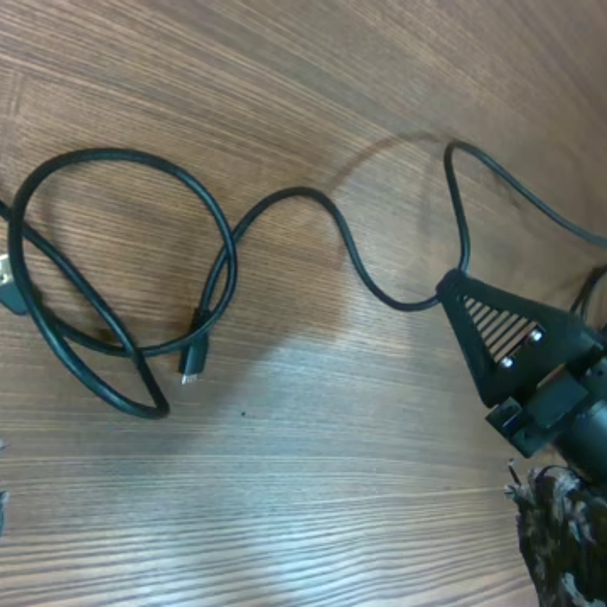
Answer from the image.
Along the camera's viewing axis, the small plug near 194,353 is 0.314 m out.
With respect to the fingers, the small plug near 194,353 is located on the left.
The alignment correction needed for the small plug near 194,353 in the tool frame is 0.042 m to the left and 0.091 m down.
